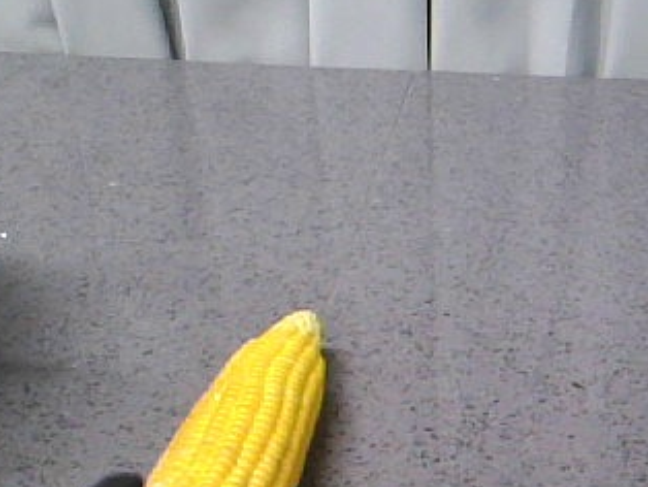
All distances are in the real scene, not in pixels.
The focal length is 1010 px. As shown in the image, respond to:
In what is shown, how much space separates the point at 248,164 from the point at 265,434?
30.3cm

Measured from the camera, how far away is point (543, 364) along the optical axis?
0.46 meters

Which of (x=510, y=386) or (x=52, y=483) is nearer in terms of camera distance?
(x=52, y=483)

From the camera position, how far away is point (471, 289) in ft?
1.67

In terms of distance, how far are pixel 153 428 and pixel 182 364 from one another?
4.4 centimetres

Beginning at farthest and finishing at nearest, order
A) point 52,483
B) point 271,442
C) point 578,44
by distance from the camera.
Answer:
point 578,44 → point 52,483 → point 271,442

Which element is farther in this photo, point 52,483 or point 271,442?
point 52,483

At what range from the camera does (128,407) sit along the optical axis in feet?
1.48

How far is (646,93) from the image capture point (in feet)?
2.30

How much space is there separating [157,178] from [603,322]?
292mm

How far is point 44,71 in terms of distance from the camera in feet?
2.60

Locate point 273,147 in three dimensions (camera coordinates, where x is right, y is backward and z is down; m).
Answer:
(-0.032, -0.663, -0.062)

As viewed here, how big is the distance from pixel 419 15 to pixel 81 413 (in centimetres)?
41.3

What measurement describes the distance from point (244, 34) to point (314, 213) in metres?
0.25

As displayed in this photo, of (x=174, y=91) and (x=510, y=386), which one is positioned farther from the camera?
(x=174, y=91)

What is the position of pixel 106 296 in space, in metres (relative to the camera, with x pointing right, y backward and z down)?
(-0.109, -0.528, 0.027)

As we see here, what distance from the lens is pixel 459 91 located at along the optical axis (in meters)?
0.72

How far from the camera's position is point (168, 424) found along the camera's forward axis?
0.44m

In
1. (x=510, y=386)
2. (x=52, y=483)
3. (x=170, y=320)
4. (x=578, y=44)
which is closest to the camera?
(x=52, y=483)

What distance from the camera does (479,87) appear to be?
0.73 m

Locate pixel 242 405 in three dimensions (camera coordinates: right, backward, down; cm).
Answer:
(-3.0, -37.7, 5.9)

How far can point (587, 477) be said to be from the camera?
39.3 centimetres

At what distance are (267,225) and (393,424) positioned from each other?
7.17 inches
